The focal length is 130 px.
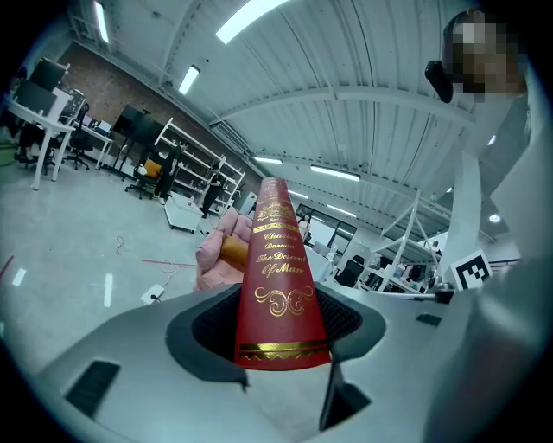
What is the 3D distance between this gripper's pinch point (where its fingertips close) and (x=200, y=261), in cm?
77.5

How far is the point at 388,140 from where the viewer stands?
1482 mm

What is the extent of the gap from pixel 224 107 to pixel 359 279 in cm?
540.0

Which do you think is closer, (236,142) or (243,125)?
(243,125)

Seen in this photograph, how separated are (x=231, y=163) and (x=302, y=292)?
17.439ft

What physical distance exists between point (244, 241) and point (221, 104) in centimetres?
357.8

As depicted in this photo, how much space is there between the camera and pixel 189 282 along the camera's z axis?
1.097 meters

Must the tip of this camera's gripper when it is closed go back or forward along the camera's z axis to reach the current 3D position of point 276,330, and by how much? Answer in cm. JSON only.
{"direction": "back", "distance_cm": 4.0}

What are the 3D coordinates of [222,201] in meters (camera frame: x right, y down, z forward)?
(-1.914, -0.707, 4.329)

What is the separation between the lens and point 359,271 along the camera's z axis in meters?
2.991

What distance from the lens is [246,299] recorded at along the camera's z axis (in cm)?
8.9

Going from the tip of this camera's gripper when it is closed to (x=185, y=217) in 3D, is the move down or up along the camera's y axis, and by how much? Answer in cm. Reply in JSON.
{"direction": "up", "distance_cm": 11.8}

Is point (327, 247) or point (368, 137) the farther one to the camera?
point (327, 247)

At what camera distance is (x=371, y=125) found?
4.732 ft

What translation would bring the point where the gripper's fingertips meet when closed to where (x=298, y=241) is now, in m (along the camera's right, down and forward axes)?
(0.012, -0.034, 0.011)

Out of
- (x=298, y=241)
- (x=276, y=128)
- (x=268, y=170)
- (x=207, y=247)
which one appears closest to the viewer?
(x=298, y=241)

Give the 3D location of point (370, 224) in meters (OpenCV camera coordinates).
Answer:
(3.896, 0.132, 4.802)

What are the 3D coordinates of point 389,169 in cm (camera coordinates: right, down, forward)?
(218.6, -102.2, 198.6)

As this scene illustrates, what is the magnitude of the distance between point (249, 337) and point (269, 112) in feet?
10.768

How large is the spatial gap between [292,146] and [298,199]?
3110 mm

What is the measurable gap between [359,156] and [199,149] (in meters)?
4.452

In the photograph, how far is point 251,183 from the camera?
5505 mm

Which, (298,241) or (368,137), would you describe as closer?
(298,241)

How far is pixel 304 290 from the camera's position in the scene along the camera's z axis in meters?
0.093

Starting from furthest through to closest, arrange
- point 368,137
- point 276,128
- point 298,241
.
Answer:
1. point 276,128
2. point 368,137
3. point 298,241

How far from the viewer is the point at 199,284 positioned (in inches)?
28.28

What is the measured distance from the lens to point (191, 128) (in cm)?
315.9
